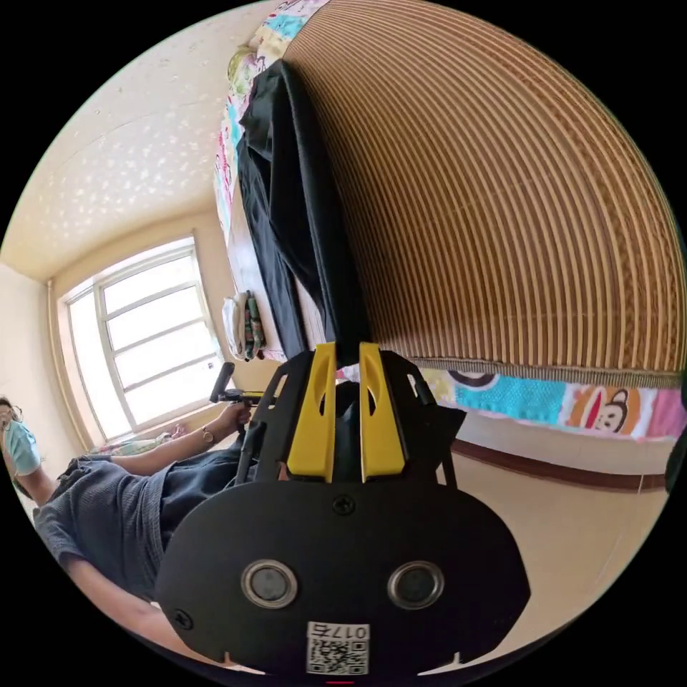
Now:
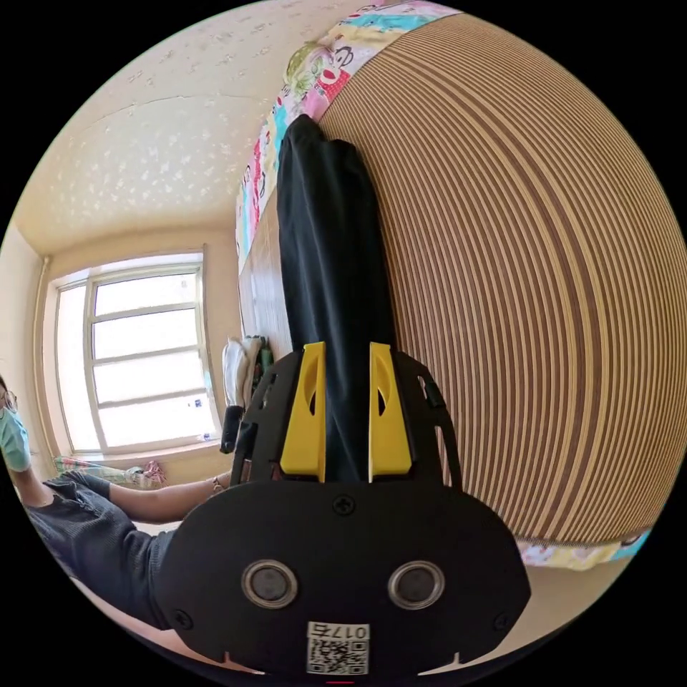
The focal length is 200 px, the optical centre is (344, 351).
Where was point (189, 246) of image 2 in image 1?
[179, 233]
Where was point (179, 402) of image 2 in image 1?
[194, 368]
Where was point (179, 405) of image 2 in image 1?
[195, 371]
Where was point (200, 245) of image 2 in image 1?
[190, 230]
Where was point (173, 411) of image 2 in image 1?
[191, 377]
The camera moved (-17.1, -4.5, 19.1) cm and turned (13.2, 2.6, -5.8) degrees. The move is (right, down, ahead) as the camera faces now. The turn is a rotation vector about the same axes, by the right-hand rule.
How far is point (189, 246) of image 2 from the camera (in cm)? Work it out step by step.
In image 1: (179, 233)
Lens distortion: too large to triangulate
Estimated depth ≈ 123.7 cm
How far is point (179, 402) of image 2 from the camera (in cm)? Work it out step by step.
In image 1: (194, 368)
Lens distortion: too large to triangulate
Estimated depth ≈ 130.7 cm
